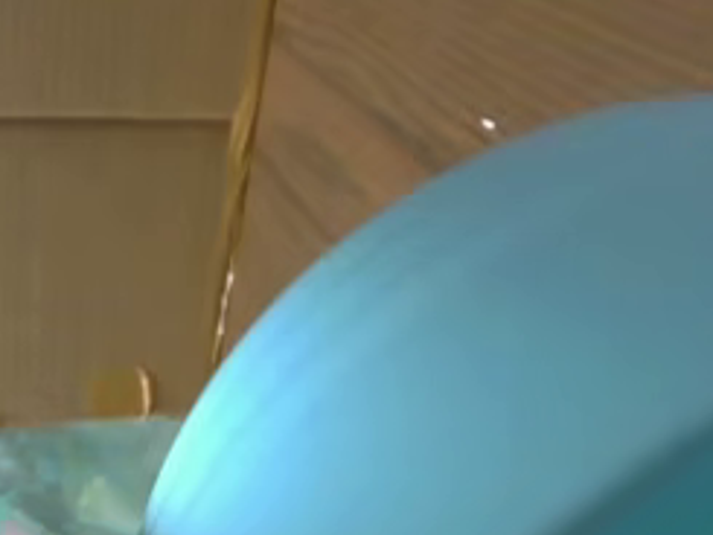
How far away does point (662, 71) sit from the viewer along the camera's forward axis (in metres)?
0.277

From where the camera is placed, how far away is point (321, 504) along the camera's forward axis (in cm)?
6.6

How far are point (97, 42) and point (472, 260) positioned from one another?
17.65 inches

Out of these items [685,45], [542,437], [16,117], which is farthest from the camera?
[16,117]

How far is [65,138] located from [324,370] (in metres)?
0.460

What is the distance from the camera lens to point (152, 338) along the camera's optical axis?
0.593m

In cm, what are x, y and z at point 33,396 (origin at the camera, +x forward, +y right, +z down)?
(57.7, -20.5, 8.3)

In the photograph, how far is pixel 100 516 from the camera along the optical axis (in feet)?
2.180

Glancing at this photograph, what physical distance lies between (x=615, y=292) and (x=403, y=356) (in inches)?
0.58

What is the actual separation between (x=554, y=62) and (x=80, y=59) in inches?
10.59

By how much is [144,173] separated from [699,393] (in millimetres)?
499

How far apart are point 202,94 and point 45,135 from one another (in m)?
0.091

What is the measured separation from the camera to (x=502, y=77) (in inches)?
13.29

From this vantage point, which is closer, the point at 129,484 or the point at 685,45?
the point at 685,45

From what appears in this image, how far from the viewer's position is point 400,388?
0.227 ft

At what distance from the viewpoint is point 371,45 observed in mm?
414

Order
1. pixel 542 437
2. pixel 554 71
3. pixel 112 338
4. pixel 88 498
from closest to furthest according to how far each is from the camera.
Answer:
pixel 542 437
pixel 554 71
pixel 112 338
pixel 88 498

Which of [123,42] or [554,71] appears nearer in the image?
[554,71]

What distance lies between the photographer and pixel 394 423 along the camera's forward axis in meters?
0.067

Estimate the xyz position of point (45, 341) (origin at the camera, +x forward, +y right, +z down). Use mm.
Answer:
(559, -191, 46)

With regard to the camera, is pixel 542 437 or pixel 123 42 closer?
pixel 542 437

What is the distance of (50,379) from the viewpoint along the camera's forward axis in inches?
22.68

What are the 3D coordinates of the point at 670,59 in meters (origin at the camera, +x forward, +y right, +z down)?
(0.274, 0.081, -0.055)
